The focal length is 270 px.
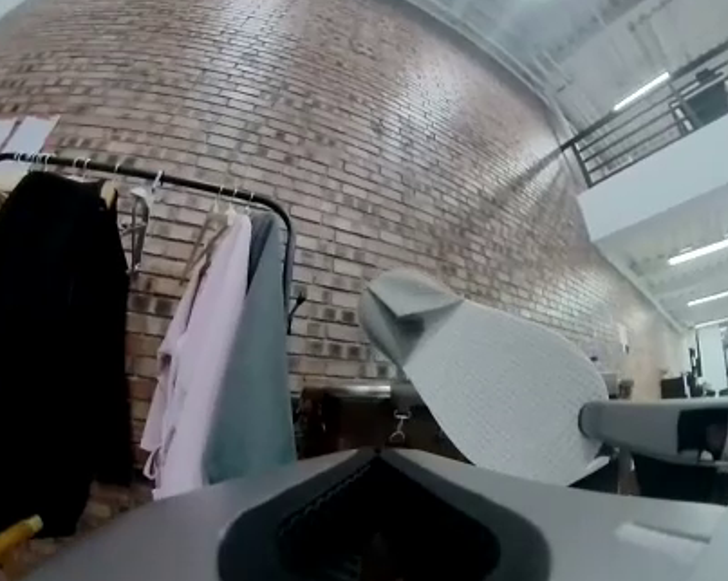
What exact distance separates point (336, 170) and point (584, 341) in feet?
6.966

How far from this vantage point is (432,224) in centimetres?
128.0

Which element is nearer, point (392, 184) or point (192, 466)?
point (192, 466)

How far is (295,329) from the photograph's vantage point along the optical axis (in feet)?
2.782

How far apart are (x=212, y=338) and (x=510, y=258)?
5.313 feet

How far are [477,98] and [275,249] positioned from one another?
8.947ft

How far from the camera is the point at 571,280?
189.1 cm

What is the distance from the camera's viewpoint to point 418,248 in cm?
118.6

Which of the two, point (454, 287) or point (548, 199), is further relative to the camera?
point (548, 199)

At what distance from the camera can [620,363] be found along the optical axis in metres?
2.078

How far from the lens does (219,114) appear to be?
3.140 ft

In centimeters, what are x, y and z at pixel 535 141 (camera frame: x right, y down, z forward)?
(184.6, -168.7, 252.6)

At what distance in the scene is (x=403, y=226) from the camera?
1190 millimetres

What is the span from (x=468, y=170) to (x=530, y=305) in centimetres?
92.9

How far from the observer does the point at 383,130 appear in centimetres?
135.4

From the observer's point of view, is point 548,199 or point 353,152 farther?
point 548,199

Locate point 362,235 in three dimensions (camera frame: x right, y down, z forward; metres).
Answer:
(-0.008, -0.219, 1.075)
